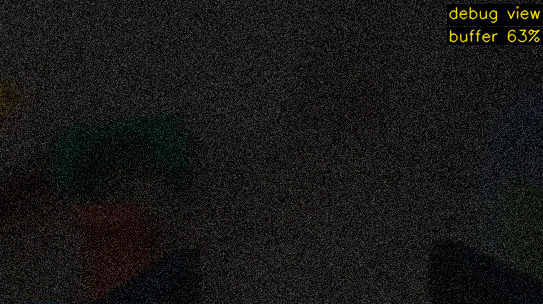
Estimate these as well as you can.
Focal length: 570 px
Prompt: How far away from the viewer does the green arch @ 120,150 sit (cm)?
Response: 27.7cm.

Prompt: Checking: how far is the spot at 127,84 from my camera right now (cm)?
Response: 31.1cm.

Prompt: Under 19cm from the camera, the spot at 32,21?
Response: Nope.

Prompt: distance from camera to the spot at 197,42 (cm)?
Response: 32.2cm.

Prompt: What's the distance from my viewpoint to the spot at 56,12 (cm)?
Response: 33.7cm.

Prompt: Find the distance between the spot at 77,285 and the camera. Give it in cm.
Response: 26.1cm.

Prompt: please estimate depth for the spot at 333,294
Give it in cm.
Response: 25.4cm.

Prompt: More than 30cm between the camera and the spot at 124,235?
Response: Nope.

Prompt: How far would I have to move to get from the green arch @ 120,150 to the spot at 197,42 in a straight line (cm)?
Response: 8.2cm.

